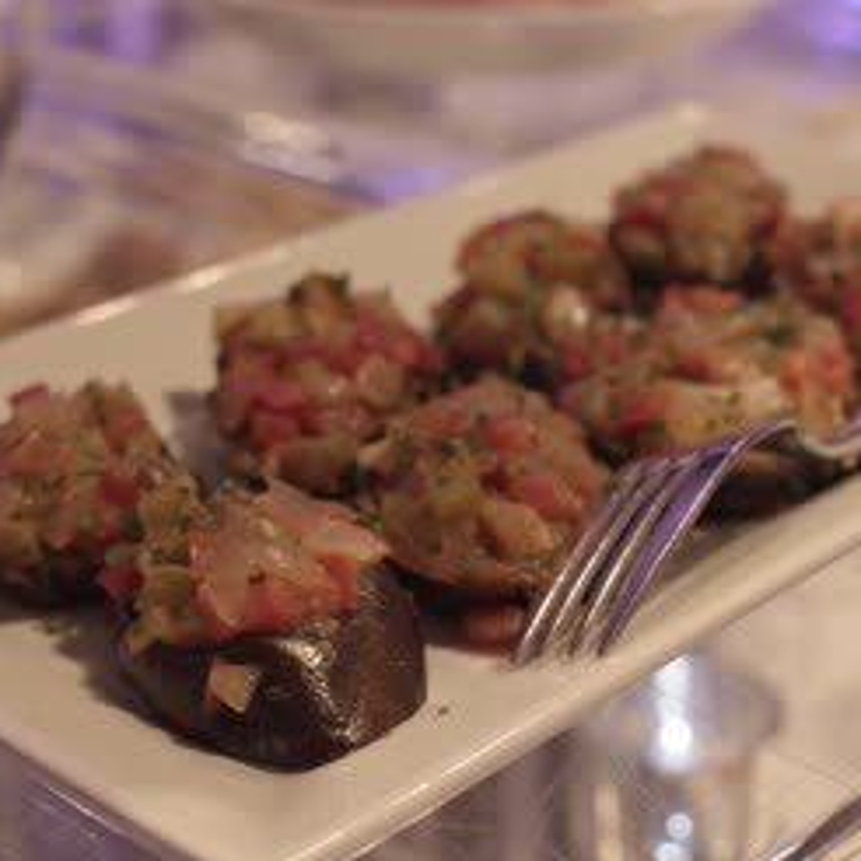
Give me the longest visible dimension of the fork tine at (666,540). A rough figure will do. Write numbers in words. two inches
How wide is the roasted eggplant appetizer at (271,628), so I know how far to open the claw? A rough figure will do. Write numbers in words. two inches
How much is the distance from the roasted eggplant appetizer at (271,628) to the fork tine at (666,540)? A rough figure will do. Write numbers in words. three inches
